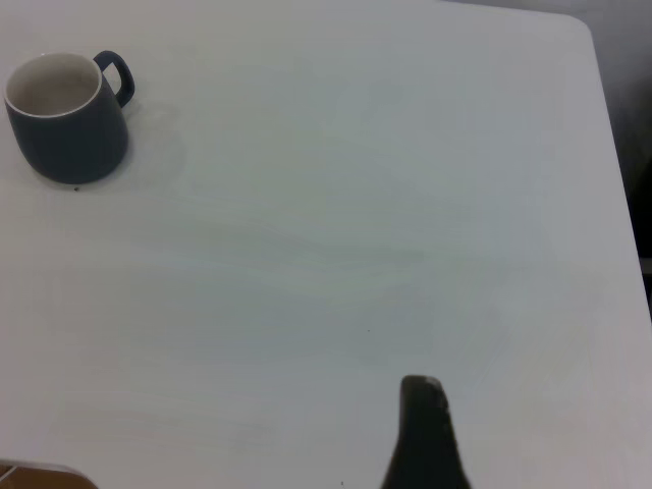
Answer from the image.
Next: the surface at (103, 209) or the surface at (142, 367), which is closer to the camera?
The surface at (103, 209) and the surface at (142, 367) differ in depth, and the closer of them is the surface at (142, 367).
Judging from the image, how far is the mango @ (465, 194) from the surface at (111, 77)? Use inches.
I don't see the mango anywhere in the frame.
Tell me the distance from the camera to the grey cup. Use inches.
From where the picture was taken, the grey cup is about 20.4 inches away.
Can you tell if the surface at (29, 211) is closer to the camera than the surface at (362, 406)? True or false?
false
